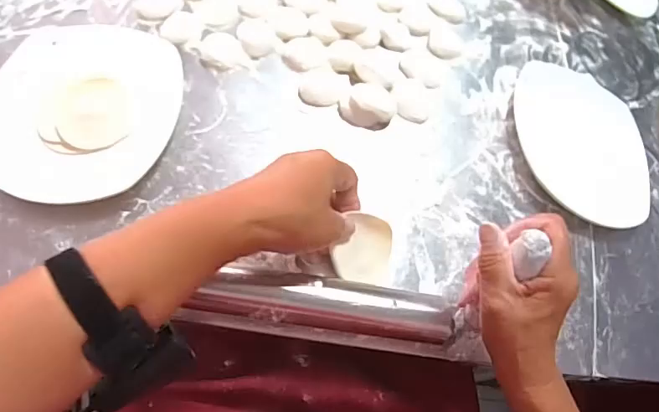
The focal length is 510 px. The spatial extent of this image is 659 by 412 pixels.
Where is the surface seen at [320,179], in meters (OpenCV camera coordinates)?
(-0.006, -0.017, 0.325)

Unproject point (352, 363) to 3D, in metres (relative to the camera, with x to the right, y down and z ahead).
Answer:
(0.022, 0.138, 0.436)

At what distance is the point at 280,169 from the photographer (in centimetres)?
31.4

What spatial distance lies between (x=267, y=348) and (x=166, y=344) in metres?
0.147

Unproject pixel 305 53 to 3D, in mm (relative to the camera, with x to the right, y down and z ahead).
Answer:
(-19, -143, 465)

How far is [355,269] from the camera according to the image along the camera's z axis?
15.29 inches

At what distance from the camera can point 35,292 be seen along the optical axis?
0.216 metres

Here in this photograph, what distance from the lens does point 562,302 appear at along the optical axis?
308 mm

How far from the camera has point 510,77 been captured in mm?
514

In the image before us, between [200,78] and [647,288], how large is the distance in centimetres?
49.0

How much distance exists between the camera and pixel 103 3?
0.456 m

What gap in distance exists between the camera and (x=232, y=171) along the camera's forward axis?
412 mm

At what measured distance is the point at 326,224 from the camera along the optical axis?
33.1 centimetres

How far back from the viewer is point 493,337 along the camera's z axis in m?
0.321
